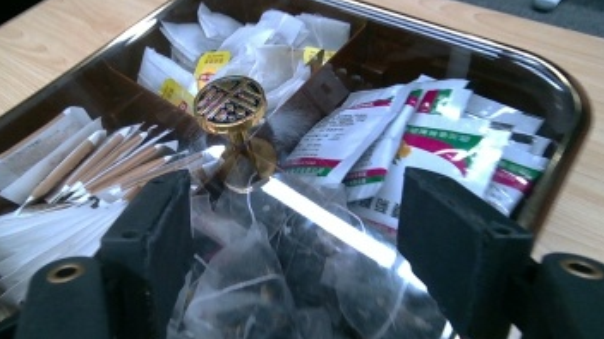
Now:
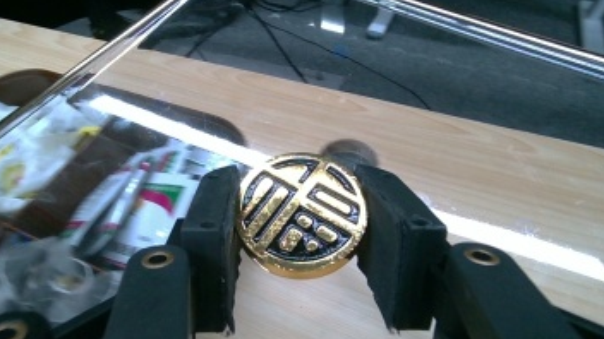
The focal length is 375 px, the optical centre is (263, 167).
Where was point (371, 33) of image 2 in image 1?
[540, 2]
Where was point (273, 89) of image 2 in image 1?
[530, 34]
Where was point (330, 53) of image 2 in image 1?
hidden
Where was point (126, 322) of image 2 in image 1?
on the gripper
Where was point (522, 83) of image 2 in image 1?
out of view
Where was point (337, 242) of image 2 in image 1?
moved
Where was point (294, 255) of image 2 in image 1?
moved
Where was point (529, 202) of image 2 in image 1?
out of view
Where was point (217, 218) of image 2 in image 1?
on the gripper
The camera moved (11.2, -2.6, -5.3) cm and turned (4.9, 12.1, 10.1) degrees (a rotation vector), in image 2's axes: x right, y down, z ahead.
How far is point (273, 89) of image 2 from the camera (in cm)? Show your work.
Match in image 1: (530, 34)
Lens distortion: small
With the camera's turn undone = (530, 34) rotated by (-4.9, -12.1, -10.1) degrees = (400, 49)
Parallax in x = 400 − 273 = 127 px
Pixels from centre = 400 − 263 = 137 px
Depth = (focal length × move right − pixels from centre × move ahead) ÷ parallax = (375 × 11.2 − 137 × (-5.3)) ÷ 127 = (4200 − (-726.1)) ÷ 127 = 4926.1 ÷ 127 = 38.8 cm
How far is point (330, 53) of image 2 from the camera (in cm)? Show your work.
Match in image 1: hidden, so can't triangulate
Depth ≈ 149.4 cm
